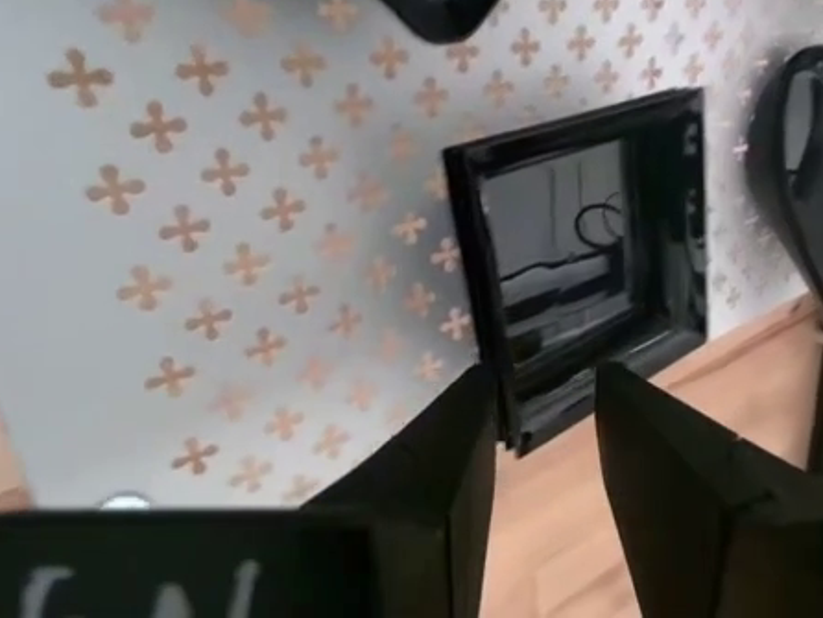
Query: Camera view: the square plate at (582, 262) left or right of the gripper?
Result: right
Query: Determine if the end effector, advanced 2 centimetres along its pointing direction, would still be short of the square plate at (582, 262). Write 1 for yes and 0 for no.
Result: 1
Query: Up or down, in the image from the gripper's camera, to point the fingers at the square plate at (582, 262)?
Result: up
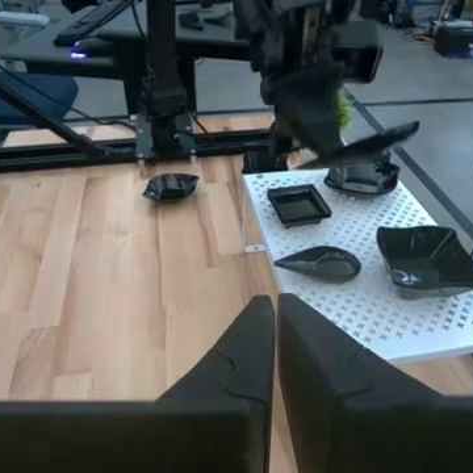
Query: Camera view: the stand at (360, 312) left or right of the gripper?
Result: right
Query: Determine if the end effector, advanced 17 centimetres along its pointing direction, would still be short of the stand at (360, 312). Write 1 for yes and 0 for no.
Result: 1
Query: Up or down, in the image from the gripper's camera, to point the fingers at the stand at (360, 312)?
Result: down
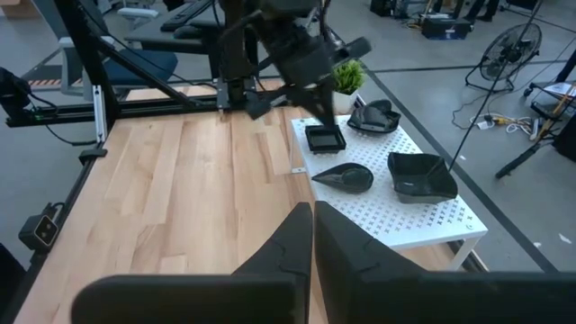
Query: Camera view: the white perforated stand at (406, 216) left or right of the gripper?
Result: right
Query: Determine if the end effector, advanced 10 centimetres along its pointing direction, would still be short of the white perforated stand at (406, 216). Write 1 for yes and 0 for no.
Result: 1
Query: Up or down, in the image from the gripper's camera, to point the fingers at the white perforated stand at (406, 216)?
Result: down
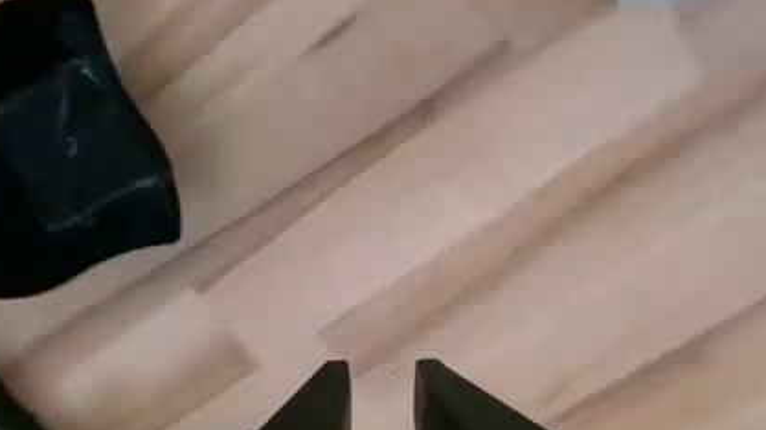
Query: Camera view: the square black dish at (15, 136) left or right of the gripper?
Result: left
Query: Determine if the end effector, advanced 20 centimetres along its pointing direction, would still be short of the square black dish at (15, 136). Write 1 for yes and 0 for no.
Result: 0
Query: Up or down, in the image from the gripper's camera, to point the fingers at the square black dish at (15, 136)?
Result: up
